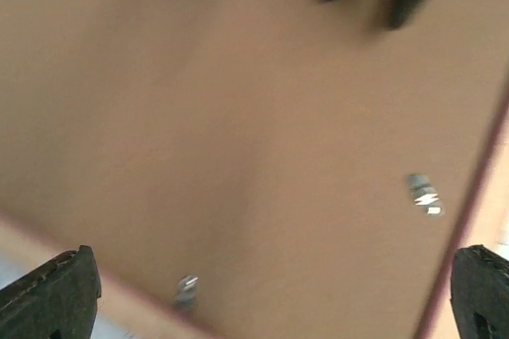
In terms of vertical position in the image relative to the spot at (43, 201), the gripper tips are further down.
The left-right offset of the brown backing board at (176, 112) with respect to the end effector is 2 in left.
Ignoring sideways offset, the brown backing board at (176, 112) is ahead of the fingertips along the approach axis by 6 in.
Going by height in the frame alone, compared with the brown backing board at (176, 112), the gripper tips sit lower.
